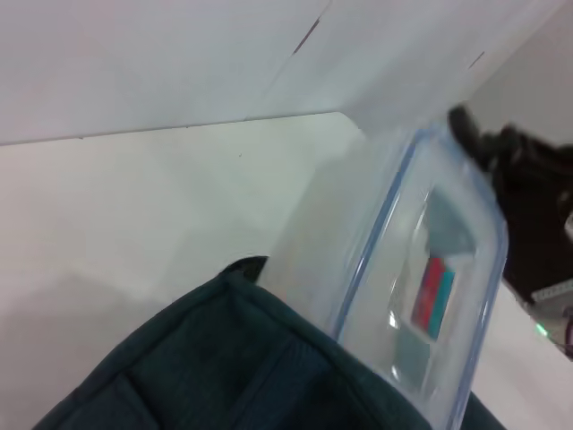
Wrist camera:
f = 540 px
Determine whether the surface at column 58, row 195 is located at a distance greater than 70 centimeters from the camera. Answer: No
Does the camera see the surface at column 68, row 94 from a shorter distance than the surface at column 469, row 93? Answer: Yes
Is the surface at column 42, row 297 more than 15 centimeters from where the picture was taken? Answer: Yes
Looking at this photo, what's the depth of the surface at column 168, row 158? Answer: 52 centimeters
